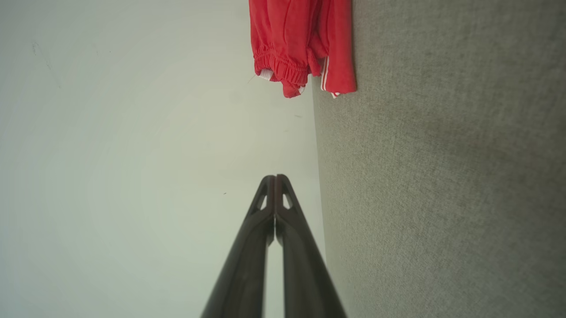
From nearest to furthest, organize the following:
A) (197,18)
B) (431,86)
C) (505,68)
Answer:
(505,68)
(431,86)
(197,18)

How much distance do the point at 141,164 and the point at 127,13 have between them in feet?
1.033

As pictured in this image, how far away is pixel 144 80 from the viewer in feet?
1.496

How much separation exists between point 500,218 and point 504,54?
66mm

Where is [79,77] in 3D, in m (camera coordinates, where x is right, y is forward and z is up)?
(-0.438, 0.443, 0.214)

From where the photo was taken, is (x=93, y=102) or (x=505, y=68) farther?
(x=93, y=102)

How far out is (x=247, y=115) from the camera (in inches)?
18.87

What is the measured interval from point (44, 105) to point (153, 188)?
0.971 ft

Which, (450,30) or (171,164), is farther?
(171,164)

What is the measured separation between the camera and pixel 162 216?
572mm

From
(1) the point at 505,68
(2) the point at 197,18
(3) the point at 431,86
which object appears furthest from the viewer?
(2) the point at 197,18

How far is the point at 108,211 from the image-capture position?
1.823 feet

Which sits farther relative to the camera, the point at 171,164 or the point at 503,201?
the point at 171,164

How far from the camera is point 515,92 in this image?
0.242 feet

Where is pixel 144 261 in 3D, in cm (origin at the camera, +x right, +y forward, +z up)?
(-41.0, 62.6, -25.1)

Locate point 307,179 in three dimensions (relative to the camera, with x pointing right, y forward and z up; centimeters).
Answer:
(6.4, 56.4, -0.7)

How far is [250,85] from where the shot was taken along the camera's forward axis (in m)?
0.464

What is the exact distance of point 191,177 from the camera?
526 mm

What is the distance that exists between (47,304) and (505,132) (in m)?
1.100

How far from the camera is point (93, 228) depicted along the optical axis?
57.2 cm

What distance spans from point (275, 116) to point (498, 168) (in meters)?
0.441

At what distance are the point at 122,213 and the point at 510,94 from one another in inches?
28.17

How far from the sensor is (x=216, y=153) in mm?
508
